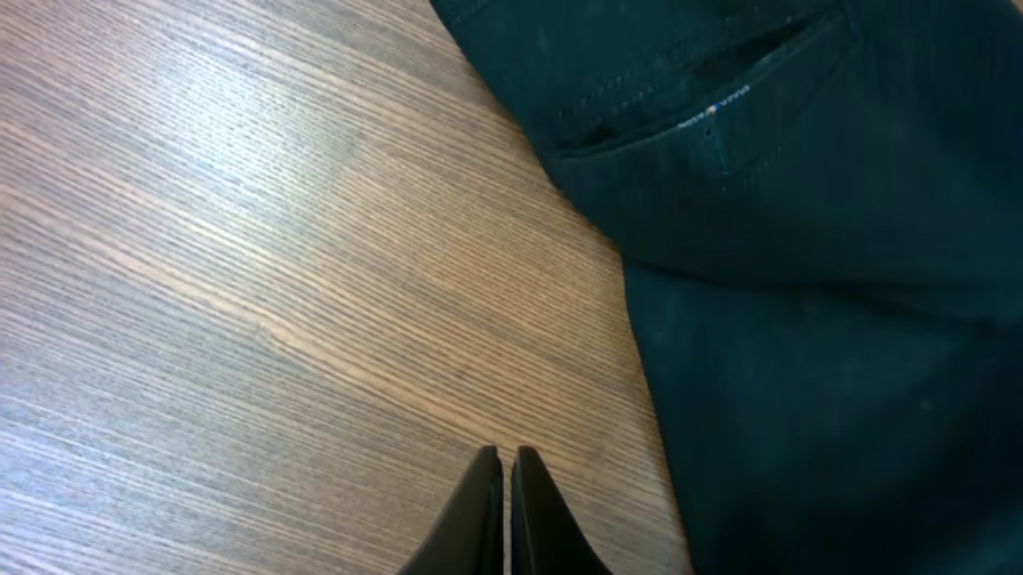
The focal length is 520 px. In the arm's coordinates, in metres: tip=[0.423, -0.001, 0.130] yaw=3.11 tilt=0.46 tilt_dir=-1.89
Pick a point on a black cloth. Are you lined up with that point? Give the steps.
Black cloth: pixel (776, 136)
Spot straight below the gripper: (465, 357)
Error right in the image ≈ 0.097 m
Error up in the image ≈ 0.084 m
Image right, in the arm's axes = (cos(yaw), sin(yaw)) = (cos(3.11), sin(3.11)) = (-1.000, 0.032)
Image up, in the arm's axes = (-sin(yaw), cos(yaw)) = (-0.032, -1.000)
Move = error right × image right + error up × image up = 0.097 × (-1.000, 0.032) + 0.084 × (-0.032, -1.000) = (-0.100, -0.081) m
Target = tip + move = (0.423, -0.001) + (-0.100, -0.081) = (0.323, -0.082) m
Distance to move = √((-0.100)² + (-0.081)²) = 0.129 m
Lined up (within 0.02 m)? 0.129 ≥ 0.02, so no
